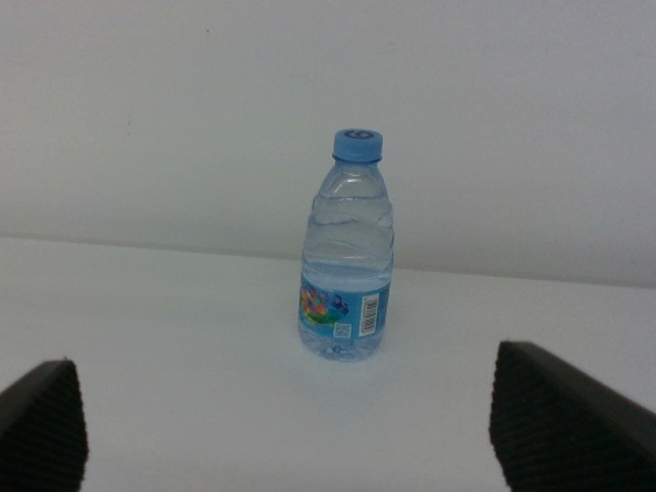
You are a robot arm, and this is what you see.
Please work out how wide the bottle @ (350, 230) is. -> 64 mm
